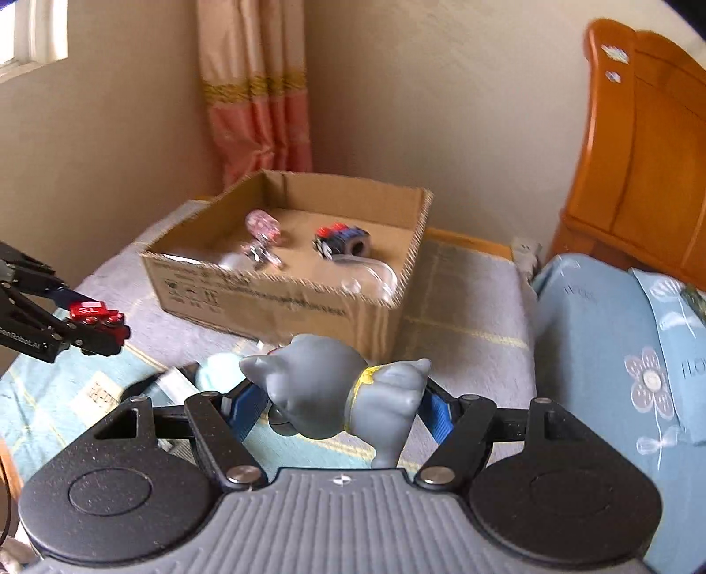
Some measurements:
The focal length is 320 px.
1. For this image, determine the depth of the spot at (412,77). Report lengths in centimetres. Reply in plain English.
The camera is 71.4 cm from the spot at (412,77).
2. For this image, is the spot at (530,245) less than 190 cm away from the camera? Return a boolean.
True
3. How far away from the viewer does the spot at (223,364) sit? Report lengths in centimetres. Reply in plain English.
The camera is 25.3 cm from the spot at (223,364).
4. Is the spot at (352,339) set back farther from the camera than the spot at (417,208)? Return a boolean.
False
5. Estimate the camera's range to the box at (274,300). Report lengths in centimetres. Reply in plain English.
About 25.5 cm from the camera.
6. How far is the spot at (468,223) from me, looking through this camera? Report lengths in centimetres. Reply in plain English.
Depth: 90.8 cm.
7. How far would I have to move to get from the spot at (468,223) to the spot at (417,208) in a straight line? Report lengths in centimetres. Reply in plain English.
~57.4 cm
